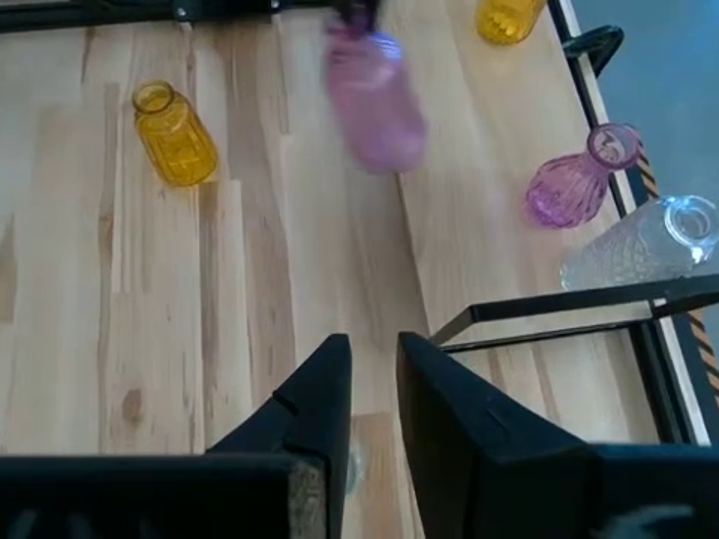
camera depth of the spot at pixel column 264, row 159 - 51.3 cm
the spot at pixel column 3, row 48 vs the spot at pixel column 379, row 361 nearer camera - the spot at pixel column 379, row 361
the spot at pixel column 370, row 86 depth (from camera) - 32.5 cm
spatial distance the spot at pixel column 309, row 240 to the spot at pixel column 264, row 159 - 10.5 cm
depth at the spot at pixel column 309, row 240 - 48.9 cm
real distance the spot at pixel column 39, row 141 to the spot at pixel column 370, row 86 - 39.9 cm
